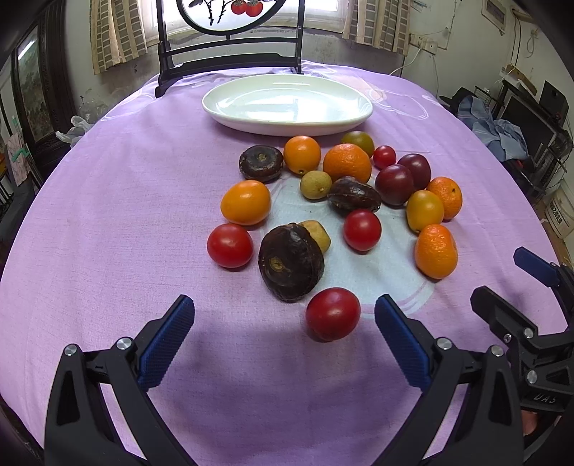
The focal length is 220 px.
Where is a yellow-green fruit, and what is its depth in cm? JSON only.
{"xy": [315, 183], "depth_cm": 17.9}
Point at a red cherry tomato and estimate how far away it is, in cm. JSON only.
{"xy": [230, 245], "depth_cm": 13.6}
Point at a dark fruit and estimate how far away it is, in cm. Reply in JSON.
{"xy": [395, 185], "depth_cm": 17.5}
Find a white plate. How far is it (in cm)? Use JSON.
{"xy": [264, 104], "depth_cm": 30.9}
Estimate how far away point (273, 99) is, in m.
0.324
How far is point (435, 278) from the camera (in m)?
0.141
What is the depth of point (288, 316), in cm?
13.4
